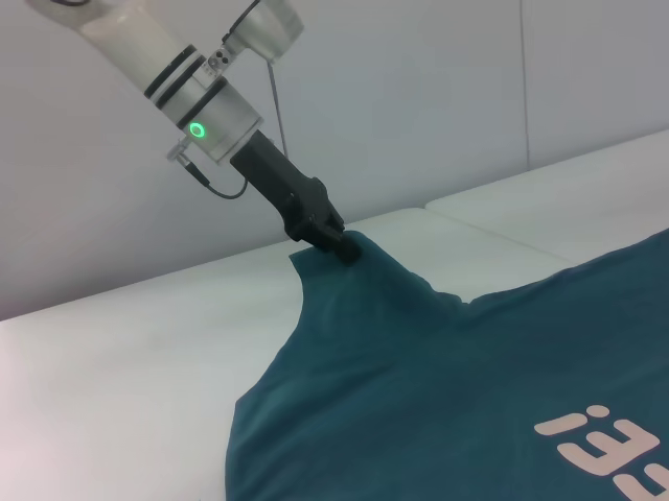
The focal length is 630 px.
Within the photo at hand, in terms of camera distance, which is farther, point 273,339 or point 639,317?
point 273,339

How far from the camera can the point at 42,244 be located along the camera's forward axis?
0.801 m

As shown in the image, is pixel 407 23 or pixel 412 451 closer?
pixel 412 451

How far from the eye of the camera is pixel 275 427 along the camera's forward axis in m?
0.449

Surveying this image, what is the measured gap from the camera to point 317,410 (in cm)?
46.1

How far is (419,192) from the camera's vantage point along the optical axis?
0.964 meters

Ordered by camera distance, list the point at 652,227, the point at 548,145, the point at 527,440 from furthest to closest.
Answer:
the point at 548,145, the point at 652,227, the point at 527,440

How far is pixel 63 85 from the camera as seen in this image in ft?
2.481

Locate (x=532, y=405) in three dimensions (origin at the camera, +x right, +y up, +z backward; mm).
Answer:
(130, -104, -431)

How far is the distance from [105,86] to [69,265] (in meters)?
0.232

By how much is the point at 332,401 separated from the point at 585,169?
65.5 cm

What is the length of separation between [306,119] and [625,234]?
431mm

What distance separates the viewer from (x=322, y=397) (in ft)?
1.549

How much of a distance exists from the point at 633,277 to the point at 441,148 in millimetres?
428

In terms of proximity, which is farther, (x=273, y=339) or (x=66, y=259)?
(x=66, y=259)

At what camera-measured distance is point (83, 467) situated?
18.12 inches

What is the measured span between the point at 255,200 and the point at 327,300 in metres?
0.296

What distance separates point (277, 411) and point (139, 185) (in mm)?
465

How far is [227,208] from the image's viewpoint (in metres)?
0.870

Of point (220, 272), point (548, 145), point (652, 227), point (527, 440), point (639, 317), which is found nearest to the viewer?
point (527, 440)

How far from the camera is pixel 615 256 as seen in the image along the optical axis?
63.0 centimetres

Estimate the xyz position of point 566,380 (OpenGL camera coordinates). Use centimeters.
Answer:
(16.0, -9.1, -45.3)

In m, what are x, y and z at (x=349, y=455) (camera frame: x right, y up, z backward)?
(0.006, -0.132, -0.412)
